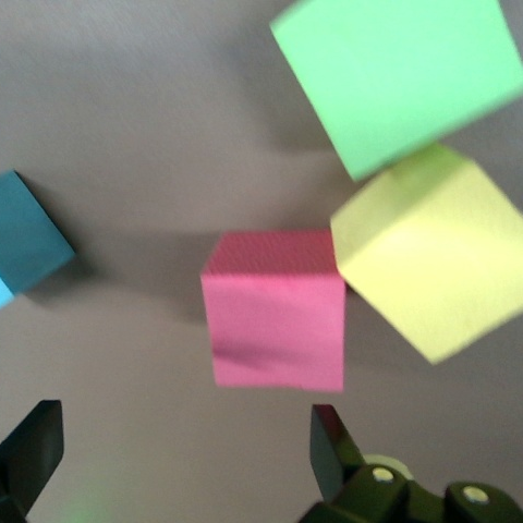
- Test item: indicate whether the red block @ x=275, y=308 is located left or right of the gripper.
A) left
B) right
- B
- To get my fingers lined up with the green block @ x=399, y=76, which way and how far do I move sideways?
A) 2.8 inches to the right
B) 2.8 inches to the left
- A
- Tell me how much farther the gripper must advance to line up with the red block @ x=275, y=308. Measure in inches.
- 0.8 inches
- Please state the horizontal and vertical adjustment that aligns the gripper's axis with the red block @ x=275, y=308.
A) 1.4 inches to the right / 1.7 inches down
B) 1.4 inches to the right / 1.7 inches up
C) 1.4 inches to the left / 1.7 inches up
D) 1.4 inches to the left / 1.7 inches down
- B
